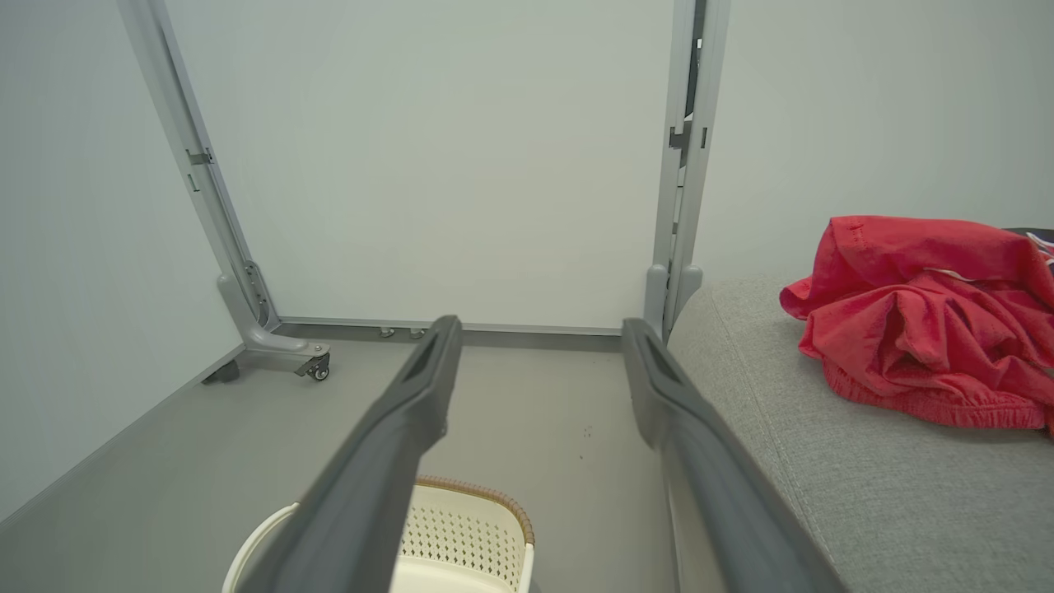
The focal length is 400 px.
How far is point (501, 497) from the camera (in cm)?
45.8
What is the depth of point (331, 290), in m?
0.985
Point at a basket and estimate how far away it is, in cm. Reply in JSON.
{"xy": [466, 546], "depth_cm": 51.1}
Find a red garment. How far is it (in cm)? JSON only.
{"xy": [931, 343], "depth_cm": 24.6}
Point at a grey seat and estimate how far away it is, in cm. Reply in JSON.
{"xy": [920, 497], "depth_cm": 22.9}
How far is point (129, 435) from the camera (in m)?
0.698
